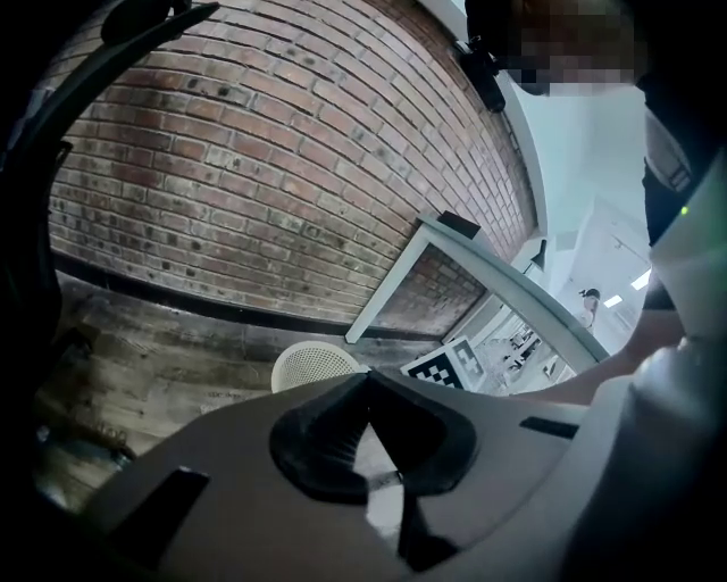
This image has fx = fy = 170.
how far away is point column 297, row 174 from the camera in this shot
43.4 cm.
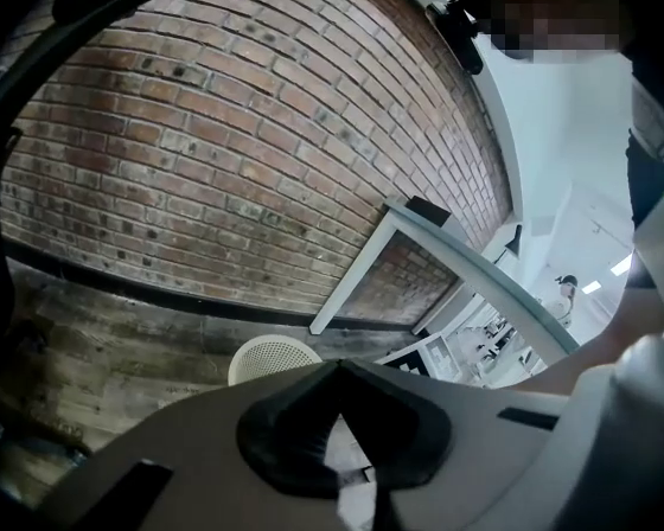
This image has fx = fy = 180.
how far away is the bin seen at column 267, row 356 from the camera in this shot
48.8 cm.
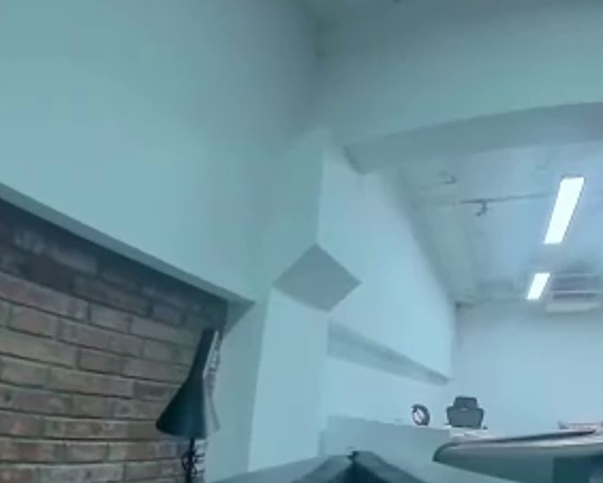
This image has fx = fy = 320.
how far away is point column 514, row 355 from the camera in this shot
435.5 cm.
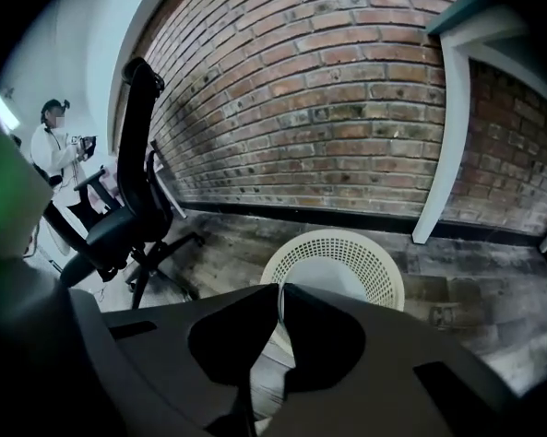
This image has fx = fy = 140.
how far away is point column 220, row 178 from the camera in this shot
81.4 cm.
